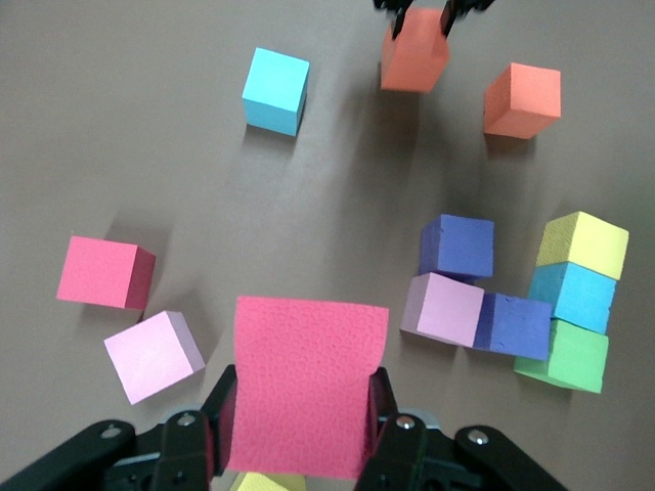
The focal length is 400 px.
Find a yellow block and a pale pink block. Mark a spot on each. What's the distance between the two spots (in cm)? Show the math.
Yellow block: pixel (578, 237), depth: about 42.6 cm
Pale pink block: pixel (156, 353), depth: about 35.9 cm
Offset across the image: about 44.1 cm
Depth offset = 42.6 - 35.9 = 6.7 cm
Total distance = sqrt(offset across the image^2 + depth offset^2) = sqrt(44.1^2 + 6.7^2) = 44.6 cm
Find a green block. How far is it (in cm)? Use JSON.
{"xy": [574, 367], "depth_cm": 40.1}
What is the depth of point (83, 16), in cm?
46.6
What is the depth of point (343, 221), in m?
0.461
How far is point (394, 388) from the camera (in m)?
0.436
